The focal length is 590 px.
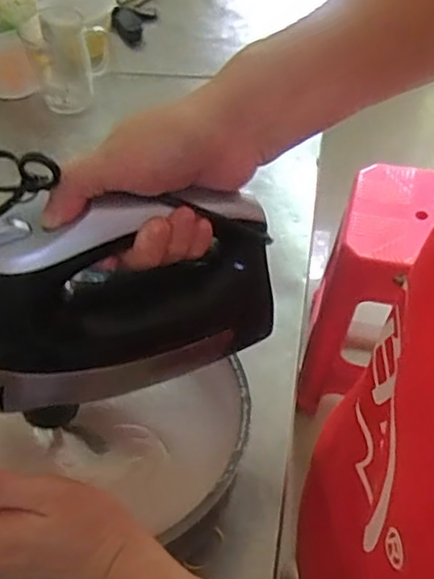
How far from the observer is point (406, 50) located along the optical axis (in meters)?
0.374

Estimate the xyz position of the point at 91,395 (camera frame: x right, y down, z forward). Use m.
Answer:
(-0.080, 0.069, 0.375)

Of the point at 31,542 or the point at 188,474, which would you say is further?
the point at 188,474

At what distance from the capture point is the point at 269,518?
0.516m

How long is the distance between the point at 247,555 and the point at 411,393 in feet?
1.052

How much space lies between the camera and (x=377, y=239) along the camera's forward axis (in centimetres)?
115.8

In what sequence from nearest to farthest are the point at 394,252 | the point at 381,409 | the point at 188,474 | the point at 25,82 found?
1. the point at 381,409
2. the point at 188,474
3. the point at 25,82
4. the point at 394,252

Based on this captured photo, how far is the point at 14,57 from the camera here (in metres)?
0.888

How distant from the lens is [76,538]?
1.019 feet

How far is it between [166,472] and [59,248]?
0.642ft

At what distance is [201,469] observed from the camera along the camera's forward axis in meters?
0.424

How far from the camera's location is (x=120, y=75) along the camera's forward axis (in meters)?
0.960

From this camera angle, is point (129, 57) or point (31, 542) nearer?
point (31, 542)

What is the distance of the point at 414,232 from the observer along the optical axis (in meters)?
1.171

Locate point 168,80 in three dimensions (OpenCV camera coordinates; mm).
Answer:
(-74, -308, 984)

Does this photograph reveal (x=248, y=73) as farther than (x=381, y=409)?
Yes

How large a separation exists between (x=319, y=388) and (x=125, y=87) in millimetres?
831

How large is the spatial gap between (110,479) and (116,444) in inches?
1.08

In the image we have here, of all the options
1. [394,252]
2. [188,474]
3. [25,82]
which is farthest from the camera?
[394,252]

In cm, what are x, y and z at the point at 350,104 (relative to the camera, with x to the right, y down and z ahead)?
(7.8, -10.3, 37.1)

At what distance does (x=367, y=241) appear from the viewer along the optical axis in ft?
3.790

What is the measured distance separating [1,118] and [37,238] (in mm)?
691

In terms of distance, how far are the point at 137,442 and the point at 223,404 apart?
2.81 inches
